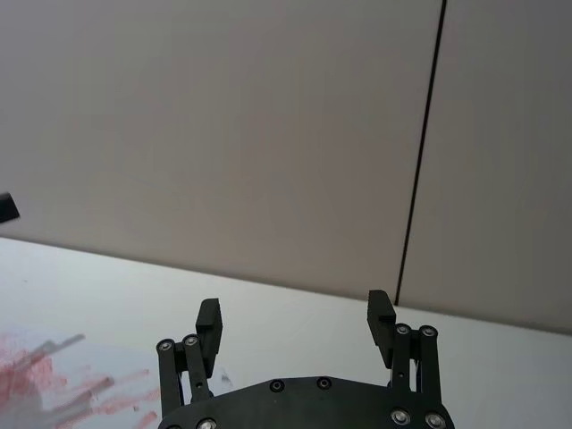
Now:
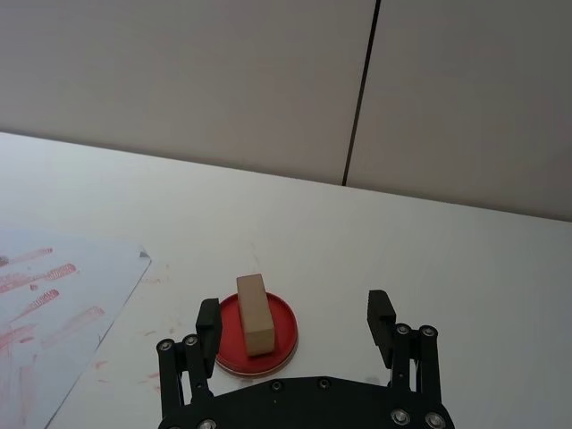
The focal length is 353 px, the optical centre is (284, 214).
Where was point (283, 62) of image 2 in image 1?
[340, 206]
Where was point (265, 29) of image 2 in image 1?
[325, 183]
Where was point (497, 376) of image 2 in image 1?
out of view
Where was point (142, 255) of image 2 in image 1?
[223, 377]
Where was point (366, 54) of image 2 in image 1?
[411, 201]
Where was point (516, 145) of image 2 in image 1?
[557, 274]
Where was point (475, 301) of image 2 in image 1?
out of view
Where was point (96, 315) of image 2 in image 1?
out of view
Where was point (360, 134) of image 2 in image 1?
[409, 262]
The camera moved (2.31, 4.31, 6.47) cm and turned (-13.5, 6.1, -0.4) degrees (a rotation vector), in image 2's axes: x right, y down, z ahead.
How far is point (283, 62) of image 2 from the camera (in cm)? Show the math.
Match in image 1: (340, 206)
Lens distortion: small
Corrected for the turn = (340, 206) rotated by (13.5, -6.1, 0.4) degrees = (303, 122)
Parallax in y = 122 − 62 = 60 px
Pixels from centre = 122 − 214 = -92 px
Depth = (focal length × move down − pixels from centre × move ahead) / parallax = (353 × 4.31 − (-92) × 6.47) / 60 = (1521.43 − (-595.24)) / 60 = 2116.67 / 60 = 35.3 cm
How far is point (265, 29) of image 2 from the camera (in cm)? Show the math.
Match in image 1: (325, 183)
Lens distortion: small
Corrected for the turn = (325, 183) rotated by (13.5, -6.1, 0.4) degrees = (289, 96)
Parallax in y = 96 − 29 = 67 px
Pixels from centre = 96 − 214 = -118 px
Depth = (focal length × move down − pixels from centre × move ahead) / parallax = (353 × 4.31 − (-118) × 6.47) / 67 = (1521.43 − (-763.46)) / 67 = 2284.89 / 67 = 34.1 cm
